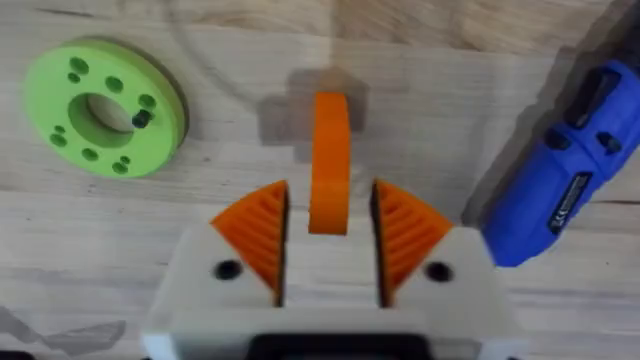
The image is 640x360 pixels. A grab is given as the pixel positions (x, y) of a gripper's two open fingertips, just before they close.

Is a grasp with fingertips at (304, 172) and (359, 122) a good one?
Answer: No

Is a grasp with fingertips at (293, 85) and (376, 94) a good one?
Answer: No

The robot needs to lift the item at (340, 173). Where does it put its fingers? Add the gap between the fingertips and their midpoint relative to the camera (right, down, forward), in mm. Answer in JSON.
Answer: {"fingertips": [[290, 164], [367, 169]], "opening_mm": 41, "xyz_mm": [2, -4, 197]}

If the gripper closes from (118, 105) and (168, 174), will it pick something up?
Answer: Yes

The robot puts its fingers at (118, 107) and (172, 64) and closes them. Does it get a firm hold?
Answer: Yes

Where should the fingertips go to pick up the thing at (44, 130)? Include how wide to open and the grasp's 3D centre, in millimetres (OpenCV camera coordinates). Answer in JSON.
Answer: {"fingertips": [[29, 38], [110, 105]], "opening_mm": 52, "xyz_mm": [-151, -61, 220]}

